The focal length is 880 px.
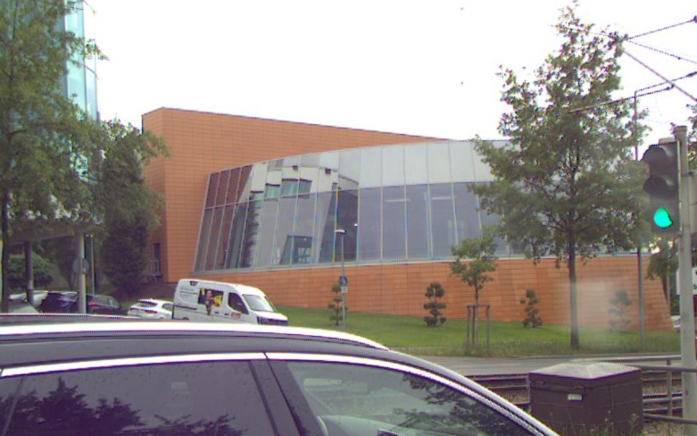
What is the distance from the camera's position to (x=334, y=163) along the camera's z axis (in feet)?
187

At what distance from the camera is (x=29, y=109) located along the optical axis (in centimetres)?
2567

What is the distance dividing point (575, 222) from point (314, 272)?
21.3m

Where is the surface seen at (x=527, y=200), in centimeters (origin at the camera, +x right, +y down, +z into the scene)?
(697, -59, 3607)

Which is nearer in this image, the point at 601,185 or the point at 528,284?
the point at 601,185

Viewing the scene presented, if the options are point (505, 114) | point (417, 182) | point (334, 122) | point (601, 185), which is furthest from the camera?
point (334, 122)

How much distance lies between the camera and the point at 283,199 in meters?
64.9

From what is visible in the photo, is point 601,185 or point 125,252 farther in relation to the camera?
point 125,252

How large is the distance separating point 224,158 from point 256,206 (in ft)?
28.2

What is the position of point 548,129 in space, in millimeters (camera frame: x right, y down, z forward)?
(7704, -3233, 36177)

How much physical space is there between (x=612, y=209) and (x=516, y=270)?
17714 mm

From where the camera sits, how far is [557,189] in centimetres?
3844

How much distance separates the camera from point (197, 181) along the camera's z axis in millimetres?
64316

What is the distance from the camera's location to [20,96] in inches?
867

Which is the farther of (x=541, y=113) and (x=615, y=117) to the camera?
(x=615, y=117)

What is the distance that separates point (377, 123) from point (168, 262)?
80.2 feet

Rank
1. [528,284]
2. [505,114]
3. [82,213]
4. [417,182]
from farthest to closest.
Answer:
[417,182]
[528,284]
[505,114]
[82,213]

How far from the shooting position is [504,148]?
126 feet

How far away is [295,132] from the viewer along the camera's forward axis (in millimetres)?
71387

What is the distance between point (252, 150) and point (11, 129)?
42.5 metres

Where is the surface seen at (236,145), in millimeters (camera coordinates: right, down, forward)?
(-8632, -5307, 67188)

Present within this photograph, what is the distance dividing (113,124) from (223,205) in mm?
40325

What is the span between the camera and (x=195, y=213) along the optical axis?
64.1 metres
